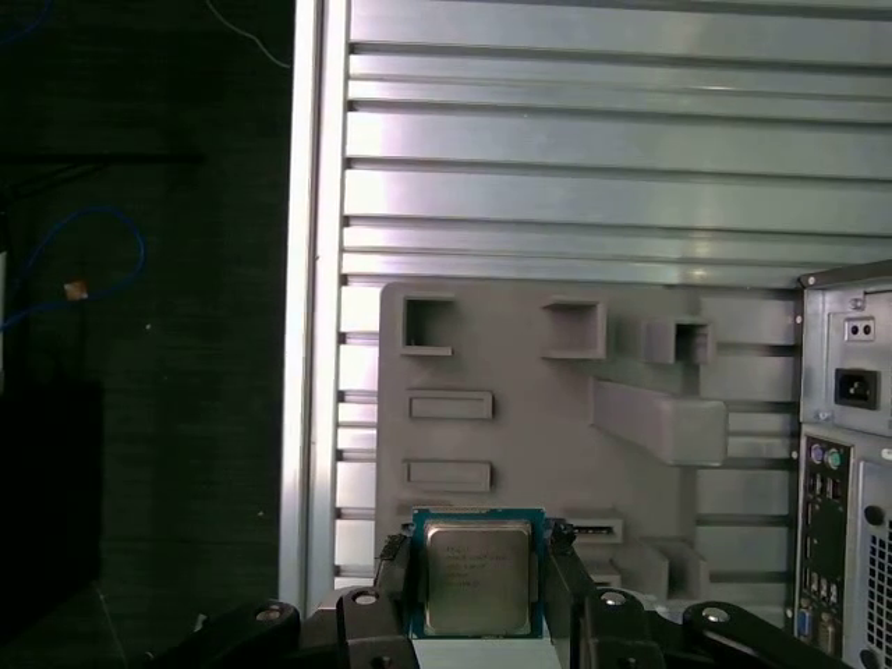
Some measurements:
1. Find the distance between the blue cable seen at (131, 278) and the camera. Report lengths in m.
1.217 m
